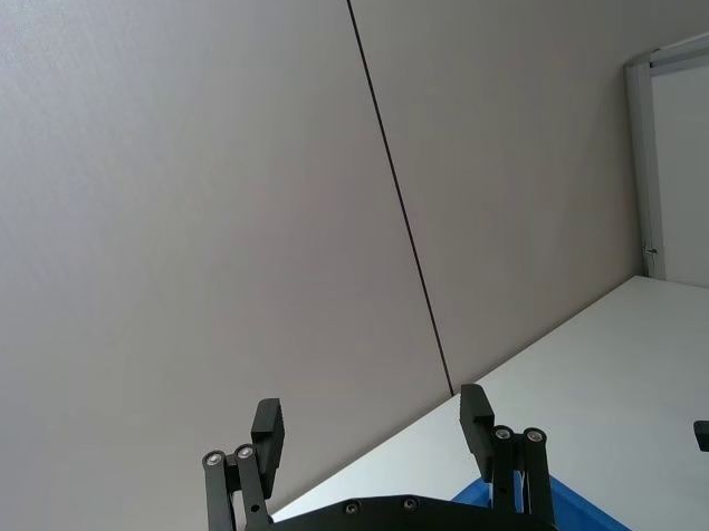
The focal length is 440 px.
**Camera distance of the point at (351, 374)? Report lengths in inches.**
20.9 in.

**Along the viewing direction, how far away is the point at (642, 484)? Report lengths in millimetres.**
415 mm.

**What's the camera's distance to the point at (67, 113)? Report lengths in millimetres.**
367 mm.

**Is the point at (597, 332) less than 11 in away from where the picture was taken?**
No.

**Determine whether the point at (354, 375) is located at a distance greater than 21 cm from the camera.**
Yes.

